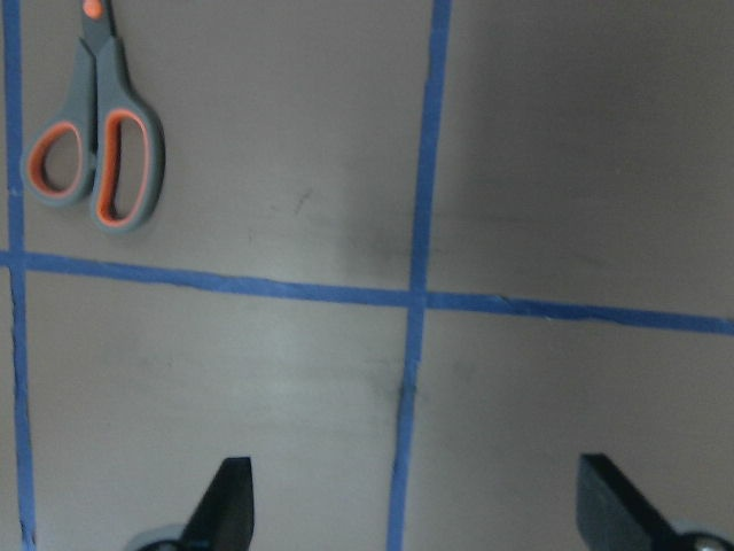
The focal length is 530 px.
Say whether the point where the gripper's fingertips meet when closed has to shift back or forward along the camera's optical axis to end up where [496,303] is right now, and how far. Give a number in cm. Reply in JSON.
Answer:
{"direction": "forward", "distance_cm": 15.3}

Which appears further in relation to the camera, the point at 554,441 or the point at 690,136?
the point at 554,441

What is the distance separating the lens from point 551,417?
1.062ft

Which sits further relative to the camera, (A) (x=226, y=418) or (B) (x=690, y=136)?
(A) (x=226, y=418)

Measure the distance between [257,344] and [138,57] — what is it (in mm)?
179

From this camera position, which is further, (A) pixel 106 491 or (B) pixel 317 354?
(A) pixel 106 491

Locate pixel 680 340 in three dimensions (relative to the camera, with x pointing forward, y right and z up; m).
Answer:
(0.313, 0.182, -0.039)

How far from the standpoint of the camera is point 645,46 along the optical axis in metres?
0.288

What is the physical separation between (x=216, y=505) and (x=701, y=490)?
1.074 feet

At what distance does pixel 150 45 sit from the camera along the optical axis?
29.9cm

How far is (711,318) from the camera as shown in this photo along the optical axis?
310 mm

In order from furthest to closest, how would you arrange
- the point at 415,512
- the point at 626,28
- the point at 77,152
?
the point at 415,512, the point at 77,152, the point at 626,28

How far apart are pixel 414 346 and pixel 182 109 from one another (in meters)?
0.193

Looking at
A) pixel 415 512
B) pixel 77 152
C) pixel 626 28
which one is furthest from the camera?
pixel 415 512

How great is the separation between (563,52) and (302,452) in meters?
0.281

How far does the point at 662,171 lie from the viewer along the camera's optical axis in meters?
0.298

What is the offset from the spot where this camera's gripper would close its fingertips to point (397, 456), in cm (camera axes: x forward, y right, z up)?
(17.2, 0.4, -5.5)

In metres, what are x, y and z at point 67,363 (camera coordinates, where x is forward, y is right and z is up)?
(0.332, -0.191, -0.056)

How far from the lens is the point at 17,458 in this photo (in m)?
0.344

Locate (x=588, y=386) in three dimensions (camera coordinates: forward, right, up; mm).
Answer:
(319, 131, -67)

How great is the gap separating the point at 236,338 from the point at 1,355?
15.1 centimetres

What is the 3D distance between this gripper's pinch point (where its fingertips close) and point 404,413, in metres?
0.169

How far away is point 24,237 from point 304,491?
23.3 centimetres

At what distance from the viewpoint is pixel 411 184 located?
30.5cm

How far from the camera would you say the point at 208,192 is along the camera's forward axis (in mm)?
311

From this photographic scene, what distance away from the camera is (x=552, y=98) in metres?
0.294

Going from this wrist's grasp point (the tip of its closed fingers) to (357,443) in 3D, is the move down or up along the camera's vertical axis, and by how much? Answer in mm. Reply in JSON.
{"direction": "down", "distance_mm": 47}
